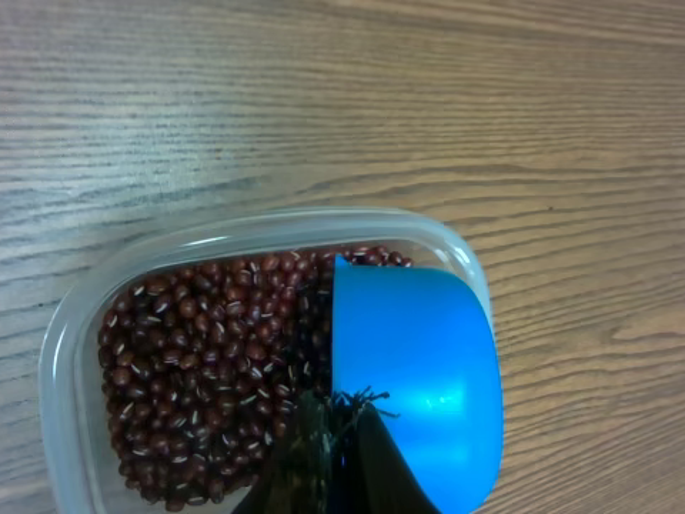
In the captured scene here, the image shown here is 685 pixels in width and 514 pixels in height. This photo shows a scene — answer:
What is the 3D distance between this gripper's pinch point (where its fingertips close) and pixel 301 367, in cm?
8.9

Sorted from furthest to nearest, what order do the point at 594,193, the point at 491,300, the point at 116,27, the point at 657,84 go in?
1. the point at 657,84
2. the point at 594,193
3. the point at 491,300
4. the point at 116,27

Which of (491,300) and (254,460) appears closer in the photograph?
(254,460)

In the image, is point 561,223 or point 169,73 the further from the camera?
point 561,223

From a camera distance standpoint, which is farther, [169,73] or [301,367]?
[169,73]

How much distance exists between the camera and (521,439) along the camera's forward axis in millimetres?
289

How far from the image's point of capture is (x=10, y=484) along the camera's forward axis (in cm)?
18.8

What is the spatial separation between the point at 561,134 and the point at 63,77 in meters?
0.28

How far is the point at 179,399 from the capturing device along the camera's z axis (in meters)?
0.17

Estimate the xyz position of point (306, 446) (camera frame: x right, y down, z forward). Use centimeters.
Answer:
(-0.5, 2.9, 7.0)

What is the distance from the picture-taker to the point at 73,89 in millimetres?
192

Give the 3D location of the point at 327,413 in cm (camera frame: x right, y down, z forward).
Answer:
(-0.3, 2.8, 8.3)

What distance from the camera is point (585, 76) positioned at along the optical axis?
0.996 ft

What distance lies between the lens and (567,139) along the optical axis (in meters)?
0.30

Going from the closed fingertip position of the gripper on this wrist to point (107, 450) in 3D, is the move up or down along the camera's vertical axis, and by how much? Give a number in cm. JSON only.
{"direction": "down", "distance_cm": 3.7}

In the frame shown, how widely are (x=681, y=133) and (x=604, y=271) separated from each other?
0.431 feet

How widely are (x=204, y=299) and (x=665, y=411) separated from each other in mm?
355

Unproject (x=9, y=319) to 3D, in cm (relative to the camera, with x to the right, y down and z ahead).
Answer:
(-13.4, 2.5, 18.6)

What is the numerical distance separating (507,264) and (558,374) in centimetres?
8.5

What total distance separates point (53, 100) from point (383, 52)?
15.8 cm

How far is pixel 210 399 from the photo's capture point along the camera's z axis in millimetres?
169

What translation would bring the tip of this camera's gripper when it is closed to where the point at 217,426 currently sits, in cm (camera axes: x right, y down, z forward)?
(-4.6, 2.7, 7.3)

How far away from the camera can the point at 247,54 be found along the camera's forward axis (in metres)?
0.22

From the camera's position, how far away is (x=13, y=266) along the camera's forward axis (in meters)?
0.19

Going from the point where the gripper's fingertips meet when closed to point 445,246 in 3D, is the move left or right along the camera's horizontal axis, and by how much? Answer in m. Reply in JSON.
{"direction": "right", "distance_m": 0.040}

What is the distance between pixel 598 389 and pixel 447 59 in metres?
0.24

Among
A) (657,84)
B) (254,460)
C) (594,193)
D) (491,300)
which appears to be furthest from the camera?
(657,84)
